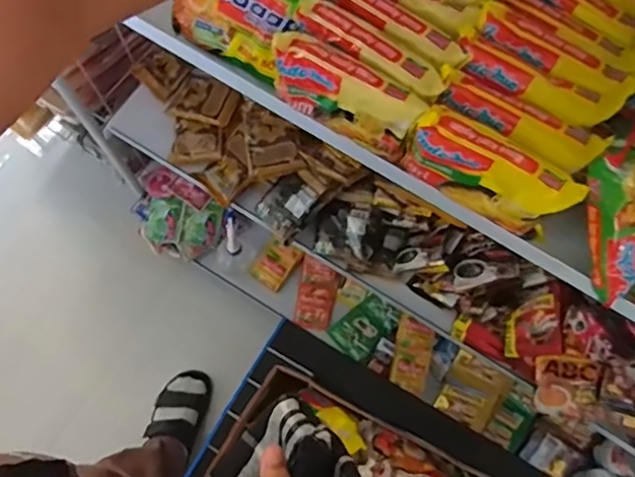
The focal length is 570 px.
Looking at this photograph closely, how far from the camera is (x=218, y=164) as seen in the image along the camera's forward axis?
0.908m

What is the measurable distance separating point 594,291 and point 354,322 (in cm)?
78.8

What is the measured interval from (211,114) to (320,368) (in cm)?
59.5

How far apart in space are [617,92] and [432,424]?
896mm

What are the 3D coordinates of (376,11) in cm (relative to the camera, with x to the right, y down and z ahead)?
(4.8, -18.2, 45.8)

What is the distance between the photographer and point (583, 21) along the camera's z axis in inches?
18.13

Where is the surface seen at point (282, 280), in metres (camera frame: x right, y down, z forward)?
(-0.076, 0.092, 1.241)

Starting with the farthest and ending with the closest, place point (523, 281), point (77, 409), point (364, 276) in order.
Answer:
1. point (77, 409)
2. point (364, 276)
3. point (523, 281)

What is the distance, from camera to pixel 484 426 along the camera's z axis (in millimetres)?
1145

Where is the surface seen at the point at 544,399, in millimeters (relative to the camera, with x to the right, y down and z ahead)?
(318, 226, 801)

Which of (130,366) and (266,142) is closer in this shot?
(266,142)

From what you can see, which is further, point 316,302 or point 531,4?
point 316,302

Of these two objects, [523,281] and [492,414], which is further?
[492,414]

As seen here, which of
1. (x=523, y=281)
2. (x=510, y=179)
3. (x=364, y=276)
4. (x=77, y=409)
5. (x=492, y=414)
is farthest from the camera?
(x=77, y=409)

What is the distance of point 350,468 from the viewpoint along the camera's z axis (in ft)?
1.352

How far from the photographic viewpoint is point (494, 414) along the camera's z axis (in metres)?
1.149

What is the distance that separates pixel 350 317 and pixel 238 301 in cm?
27.2

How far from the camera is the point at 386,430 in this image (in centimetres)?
73.6

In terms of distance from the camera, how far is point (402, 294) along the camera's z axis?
0.880m

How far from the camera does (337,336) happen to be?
1226mm

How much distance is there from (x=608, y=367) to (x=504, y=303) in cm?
15.6

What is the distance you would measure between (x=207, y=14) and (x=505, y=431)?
0.991 meters

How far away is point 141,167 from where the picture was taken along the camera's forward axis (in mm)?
1252
